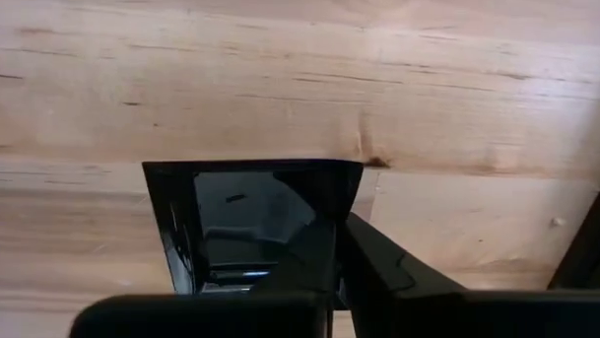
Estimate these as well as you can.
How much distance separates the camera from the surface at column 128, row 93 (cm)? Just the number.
9.9
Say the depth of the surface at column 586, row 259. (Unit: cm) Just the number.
12.5
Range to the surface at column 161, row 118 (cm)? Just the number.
10.3
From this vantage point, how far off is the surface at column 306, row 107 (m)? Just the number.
0.103
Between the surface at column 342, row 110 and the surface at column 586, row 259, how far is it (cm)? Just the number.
11.9
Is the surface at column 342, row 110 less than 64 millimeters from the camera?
no
